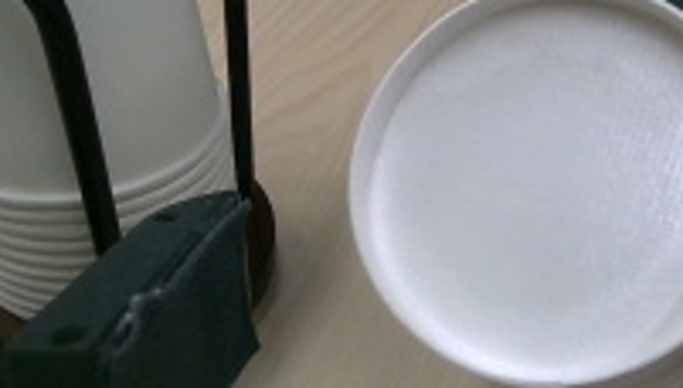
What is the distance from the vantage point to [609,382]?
89mm

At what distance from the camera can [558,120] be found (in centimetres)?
9.5

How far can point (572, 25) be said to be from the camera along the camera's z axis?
3.73 inches

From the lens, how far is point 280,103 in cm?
33.2

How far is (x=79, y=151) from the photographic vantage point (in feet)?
0.56

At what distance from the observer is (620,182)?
0.09 meters

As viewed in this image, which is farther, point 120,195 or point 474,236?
point 120,195

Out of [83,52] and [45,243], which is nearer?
[83,52]

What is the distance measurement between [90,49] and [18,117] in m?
0.02

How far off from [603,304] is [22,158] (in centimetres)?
14.3

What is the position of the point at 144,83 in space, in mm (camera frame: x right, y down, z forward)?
(-46, -26, 184)

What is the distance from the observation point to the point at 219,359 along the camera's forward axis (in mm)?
90

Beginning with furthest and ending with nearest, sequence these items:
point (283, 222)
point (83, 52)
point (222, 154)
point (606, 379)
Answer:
point (283, 222), point (222, 154), point (83, 52), point (606, 379)

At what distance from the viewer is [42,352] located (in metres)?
0.07

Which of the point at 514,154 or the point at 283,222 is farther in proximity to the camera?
the point at 283,222

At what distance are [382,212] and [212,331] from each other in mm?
29

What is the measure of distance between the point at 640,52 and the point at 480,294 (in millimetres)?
38

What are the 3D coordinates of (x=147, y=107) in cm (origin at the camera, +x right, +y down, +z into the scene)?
(-4.6, -2.1, 18.8)

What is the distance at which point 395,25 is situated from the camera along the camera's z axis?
0.39 m

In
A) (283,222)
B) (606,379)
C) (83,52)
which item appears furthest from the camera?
(283,222)

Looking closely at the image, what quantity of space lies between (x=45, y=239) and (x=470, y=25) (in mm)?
137

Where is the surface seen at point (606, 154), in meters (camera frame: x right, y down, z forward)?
(0.034, -0.005, 0.092)

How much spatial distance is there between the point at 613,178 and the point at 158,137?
0.13 meters
